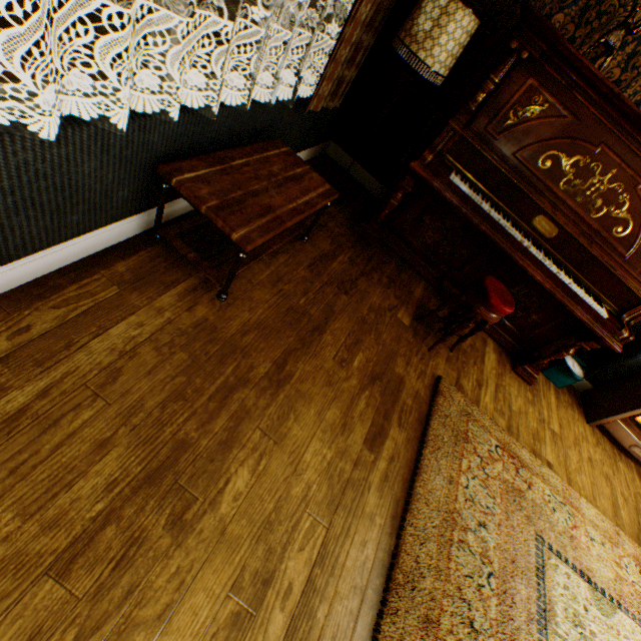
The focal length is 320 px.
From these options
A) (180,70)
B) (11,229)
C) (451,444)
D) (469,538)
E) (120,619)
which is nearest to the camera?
(120,619)

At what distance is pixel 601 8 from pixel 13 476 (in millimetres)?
4841

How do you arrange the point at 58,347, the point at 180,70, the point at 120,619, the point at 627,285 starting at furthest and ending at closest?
the point at 627,285 → the point at 180,70 → the point at 58,347 → the point at 120,619

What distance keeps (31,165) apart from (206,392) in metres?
1.22

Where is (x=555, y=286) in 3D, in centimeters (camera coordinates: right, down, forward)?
(207, -30, 283)

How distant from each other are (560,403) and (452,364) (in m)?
1.75

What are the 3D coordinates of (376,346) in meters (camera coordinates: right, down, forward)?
(0.46, 0.21, 2.65)

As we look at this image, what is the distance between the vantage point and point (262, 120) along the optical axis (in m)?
2.38

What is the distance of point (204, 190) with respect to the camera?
1778 millimetres

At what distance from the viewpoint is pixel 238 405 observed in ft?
5.93

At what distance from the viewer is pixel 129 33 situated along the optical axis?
409cm

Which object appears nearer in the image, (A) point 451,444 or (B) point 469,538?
(B) point 469,538

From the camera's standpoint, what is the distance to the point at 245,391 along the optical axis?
187cm

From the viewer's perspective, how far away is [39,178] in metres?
1.29

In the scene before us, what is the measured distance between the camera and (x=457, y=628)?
1.72m

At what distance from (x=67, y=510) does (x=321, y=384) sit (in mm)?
1384

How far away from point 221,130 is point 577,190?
9.19 ft

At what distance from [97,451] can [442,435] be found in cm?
218

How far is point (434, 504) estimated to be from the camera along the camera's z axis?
2.06m

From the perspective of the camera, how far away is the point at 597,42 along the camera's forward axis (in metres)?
2.36

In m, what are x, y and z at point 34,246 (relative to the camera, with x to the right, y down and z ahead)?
(-1.34, -0.34, 1.50)

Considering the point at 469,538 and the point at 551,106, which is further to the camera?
the point at 551,106

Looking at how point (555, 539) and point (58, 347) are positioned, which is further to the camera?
point (555, 539)
